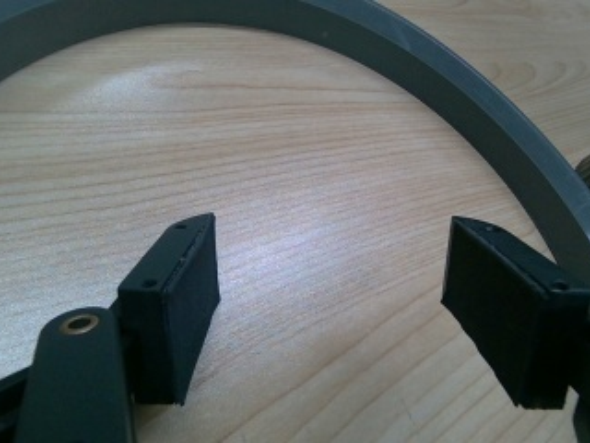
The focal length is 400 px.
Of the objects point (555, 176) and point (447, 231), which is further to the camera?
point (555, 176)

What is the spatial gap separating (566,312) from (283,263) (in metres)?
0.073

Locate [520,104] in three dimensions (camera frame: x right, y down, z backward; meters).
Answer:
(0.133, -0.069, -0.234)

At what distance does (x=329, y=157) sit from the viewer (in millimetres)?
148

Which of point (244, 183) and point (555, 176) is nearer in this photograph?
point (244, 183)

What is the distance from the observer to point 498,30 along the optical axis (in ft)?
0.894

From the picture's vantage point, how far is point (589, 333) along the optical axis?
6.3 cm

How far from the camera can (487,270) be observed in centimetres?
7.8

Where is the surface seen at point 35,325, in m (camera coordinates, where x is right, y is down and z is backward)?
(-0.057, 0.023, -0.087)

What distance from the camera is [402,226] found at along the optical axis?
146 millimetres

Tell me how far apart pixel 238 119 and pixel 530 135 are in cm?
13.5

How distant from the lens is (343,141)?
0.510 feet

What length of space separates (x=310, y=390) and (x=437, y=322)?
52 millimetres

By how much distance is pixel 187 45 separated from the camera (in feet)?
0.479

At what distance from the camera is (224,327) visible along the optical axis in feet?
0.339

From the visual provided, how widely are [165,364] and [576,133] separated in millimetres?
279

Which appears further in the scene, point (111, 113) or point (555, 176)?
point (555, 176)
